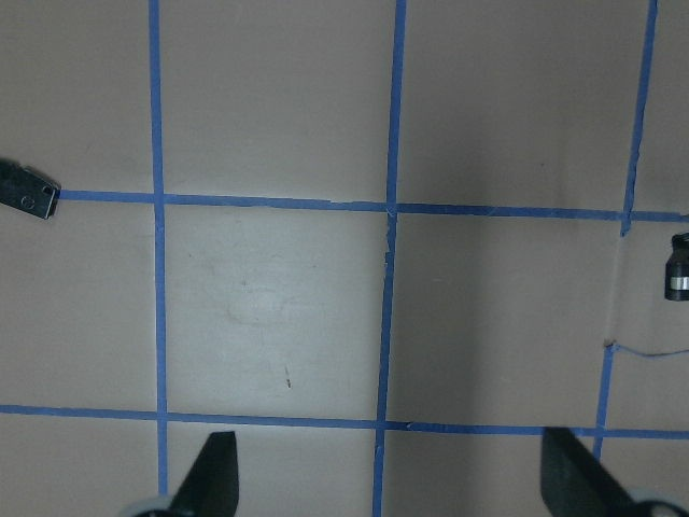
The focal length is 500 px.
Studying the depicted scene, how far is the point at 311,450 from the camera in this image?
556 millimetres

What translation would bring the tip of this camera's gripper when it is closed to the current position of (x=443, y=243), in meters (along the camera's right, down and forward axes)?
(0.087, -0.075, 0.360)

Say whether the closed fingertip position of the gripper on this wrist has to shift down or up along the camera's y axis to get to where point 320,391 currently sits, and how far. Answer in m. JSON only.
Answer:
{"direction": "down", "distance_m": 0.086}

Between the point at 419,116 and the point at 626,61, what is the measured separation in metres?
0.209

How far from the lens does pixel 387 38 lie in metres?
0.489

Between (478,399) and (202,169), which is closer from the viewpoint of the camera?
(202,169)

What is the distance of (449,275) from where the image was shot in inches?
20.66

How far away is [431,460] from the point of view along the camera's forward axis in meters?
0.557

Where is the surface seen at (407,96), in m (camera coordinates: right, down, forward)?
(0.060, -0.163, 0.497)

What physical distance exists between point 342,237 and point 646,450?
0.414 meters

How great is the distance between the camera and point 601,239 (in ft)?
1.700

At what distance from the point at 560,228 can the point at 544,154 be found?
0.078 meters

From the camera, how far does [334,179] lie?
51.0 centimetres

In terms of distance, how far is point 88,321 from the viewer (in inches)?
21.07

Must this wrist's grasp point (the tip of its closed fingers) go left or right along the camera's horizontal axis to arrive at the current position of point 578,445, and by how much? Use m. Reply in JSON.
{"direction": "right", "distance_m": 0.048}

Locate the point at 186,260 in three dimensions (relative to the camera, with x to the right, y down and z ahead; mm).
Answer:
(-169, -1, 524)

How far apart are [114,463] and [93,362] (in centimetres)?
12.0

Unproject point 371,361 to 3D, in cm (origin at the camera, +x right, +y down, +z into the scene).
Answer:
(2.7, 10.9, 54.0)

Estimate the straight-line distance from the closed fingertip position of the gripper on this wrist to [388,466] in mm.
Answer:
436

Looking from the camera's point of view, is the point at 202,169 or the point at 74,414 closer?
the point at 202,169

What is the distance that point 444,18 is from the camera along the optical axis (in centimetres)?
48.5

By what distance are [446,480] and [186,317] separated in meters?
0.340

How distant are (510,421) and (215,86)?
1.546 feet

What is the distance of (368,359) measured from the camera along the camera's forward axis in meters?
0.540
